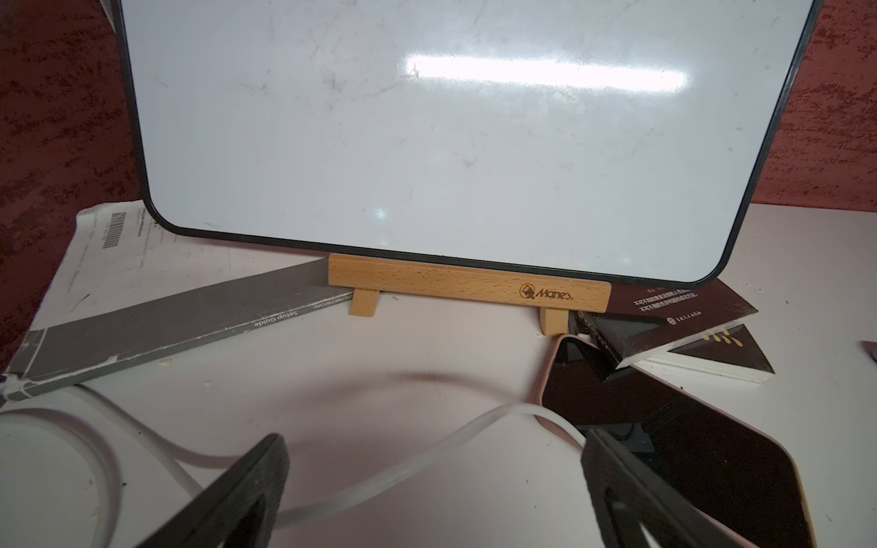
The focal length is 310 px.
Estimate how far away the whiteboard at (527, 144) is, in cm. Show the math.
Real size ≈ 42.0 cm
Edge pixels: (135, 144), (771, 144)
Size in the image = 771 − 135 = 636 px
Depth = focal length × real size ÷ size in the image = 310 × 42.0 ÷ 636 = 20.5 cm
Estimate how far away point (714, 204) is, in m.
0.213
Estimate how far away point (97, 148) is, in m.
0.292
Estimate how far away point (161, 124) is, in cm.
19.9
